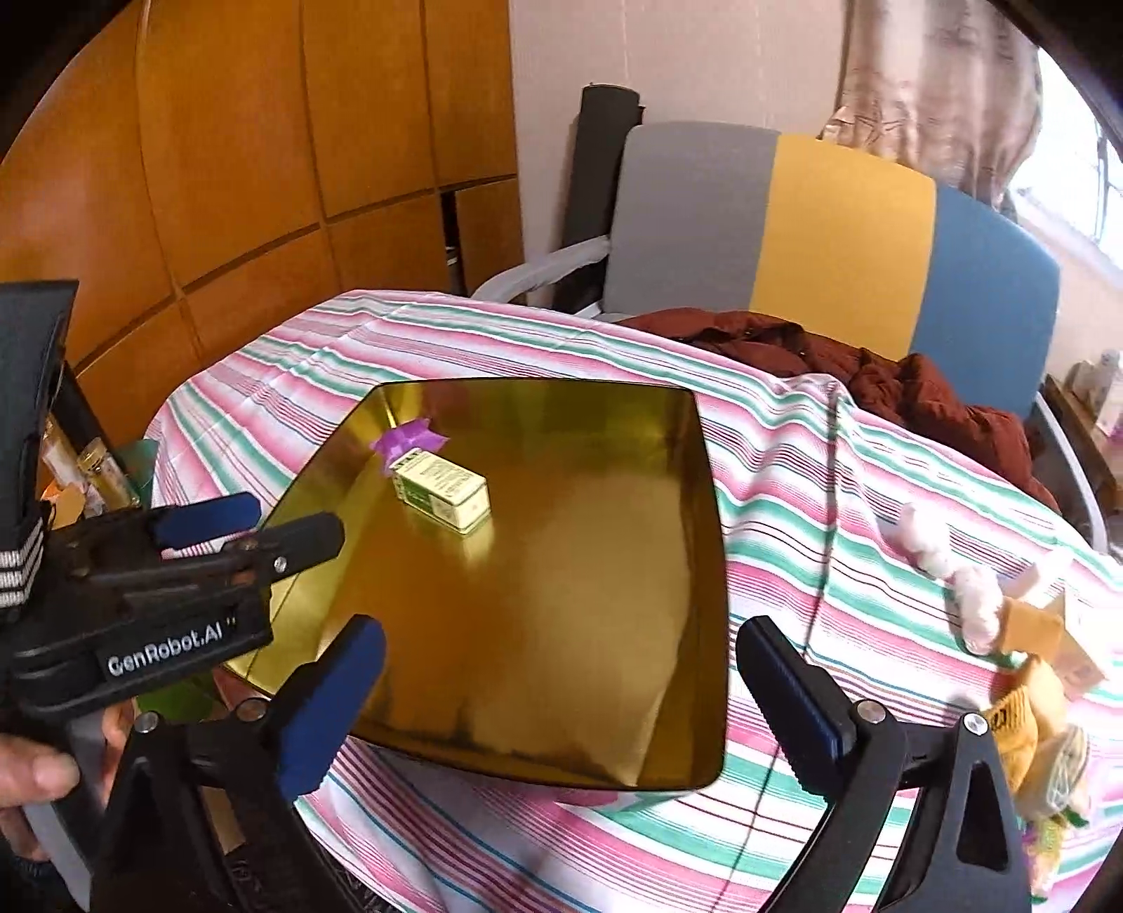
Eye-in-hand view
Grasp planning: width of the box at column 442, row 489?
About 4.1 centimeters

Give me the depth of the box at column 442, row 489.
About 28.0 centimeters

